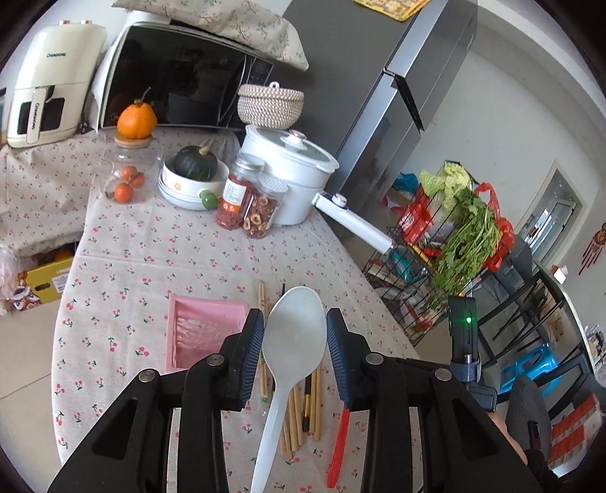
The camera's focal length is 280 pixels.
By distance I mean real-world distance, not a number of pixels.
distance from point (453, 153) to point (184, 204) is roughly 295 cm
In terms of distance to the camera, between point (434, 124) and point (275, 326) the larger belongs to point (434, 124).
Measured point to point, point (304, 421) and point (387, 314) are 31 cm apart.
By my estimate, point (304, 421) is 24 cm from the camera.
